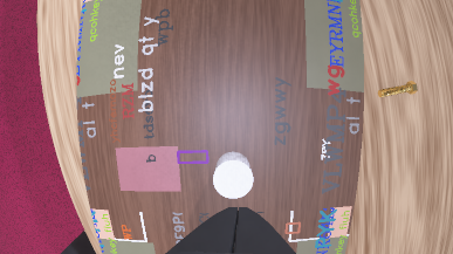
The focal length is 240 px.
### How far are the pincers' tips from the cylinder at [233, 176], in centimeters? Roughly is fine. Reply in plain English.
The distance separating the cylinder at [233, 176] from the fingertips is 5 cm.

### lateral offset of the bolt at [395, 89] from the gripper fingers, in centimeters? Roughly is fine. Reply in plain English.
Measured left/right from the fingertips, the bolt at [395, 89] sits 15 cm to the right.

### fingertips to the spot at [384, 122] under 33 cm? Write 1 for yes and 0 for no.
1

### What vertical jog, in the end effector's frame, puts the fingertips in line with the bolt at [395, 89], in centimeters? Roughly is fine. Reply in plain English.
In the wrist view, the vertical jog that puts the tool tip in line with the bolt at [395, 89] is 7 cm up.

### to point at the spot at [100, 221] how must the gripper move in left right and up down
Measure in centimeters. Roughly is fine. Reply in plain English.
The in-plane displacement between the gripper axis and the spot at [100, 221] amounts to 16 cm to the left and 7 cm down.

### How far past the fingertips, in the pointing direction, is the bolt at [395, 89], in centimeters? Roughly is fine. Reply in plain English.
Ignoring sideways offset, the bolt at [395, 89] is ahead of the fingertips along the tool axis by 10 cm.

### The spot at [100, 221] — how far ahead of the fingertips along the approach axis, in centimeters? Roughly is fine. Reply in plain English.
The along-axis distance from the fingertips to the spot at [100, 221] works out to 5 cm.

